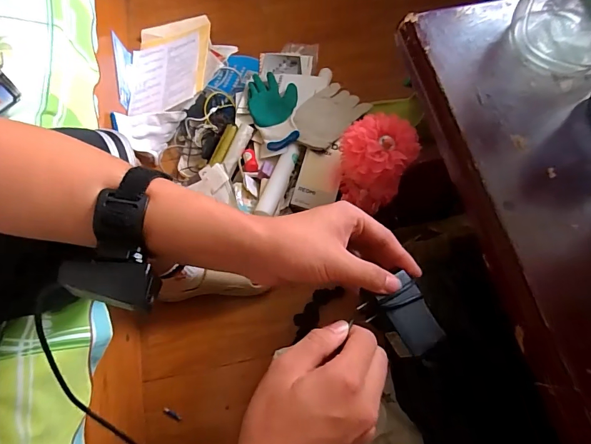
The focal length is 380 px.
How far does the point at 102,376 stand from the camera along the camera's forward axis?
0.64 metres

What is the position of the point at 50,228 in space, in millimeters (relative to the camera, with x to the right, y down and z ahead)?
(-190, 5, 287)

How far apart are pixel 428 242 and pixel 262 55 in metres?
0.78

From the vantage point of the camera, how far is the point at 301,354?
0.28 metres

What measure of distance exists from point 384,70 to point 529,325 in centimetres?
89.0

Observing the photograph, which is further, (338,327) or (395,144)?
(395,144)

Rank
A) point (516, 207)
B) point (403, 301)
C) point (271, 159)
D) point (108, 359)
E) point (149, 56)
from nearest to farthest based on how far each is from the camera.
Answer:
point (403, 301) < point (516, 207) < point (108, 359) < point (271, 159) < point (149, 56)

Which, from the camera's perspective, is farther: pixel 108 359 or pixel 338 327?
pixel 108 359

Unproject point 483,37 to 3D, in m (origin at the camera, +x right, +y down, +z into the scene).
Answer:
(0.225, -0.221, 0.456)

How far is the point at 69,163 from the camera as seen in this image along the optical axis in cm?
27.6

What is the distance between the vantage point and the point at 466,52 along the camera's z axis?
0.45m

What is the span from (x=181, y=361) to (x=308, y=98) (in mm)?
668

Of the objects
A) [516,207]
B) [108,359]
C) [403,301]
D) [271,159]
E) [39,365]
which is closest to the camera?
[403,301]

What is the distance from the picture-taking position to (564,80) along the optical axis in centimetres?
43.3

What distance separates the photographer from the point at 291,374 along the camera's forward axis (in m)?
0.27

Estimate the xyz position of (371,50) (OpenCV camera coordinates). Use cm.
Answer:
(22.0, -49.5, 108.8)

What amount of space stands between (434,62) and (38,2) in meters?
0.67

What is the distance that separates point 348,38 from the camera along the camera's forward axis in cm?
110.9

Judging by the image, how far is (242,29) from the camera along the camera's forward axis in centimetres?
116.8

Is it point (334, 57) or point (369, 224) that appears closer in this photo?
point (369, 224)

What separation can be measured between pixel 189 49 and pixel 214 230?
3.111 feet

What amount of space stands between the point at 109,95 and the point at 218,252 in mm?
884

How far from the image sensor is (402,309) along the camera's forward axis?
32.0 cm
